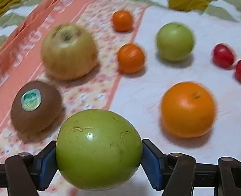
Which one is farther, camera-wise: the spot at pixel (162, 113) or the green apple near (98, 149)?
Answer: The spot at pixel (162, 113) lies farther out.
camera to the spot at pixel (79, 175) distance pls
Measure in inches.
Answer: About 4.8in from the camera.
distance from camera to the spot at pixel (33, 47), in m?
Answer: 0.340m, roughly.
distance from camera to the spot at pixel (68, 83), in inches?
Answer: The spot at pixel (68, 83) sits about 11.3in away.
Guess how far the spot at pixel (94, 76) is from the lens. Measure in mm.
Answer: Close to 294mm.
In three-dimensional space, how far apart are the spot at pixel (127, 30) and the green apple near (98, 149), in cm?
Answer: About 27.0cm apart.
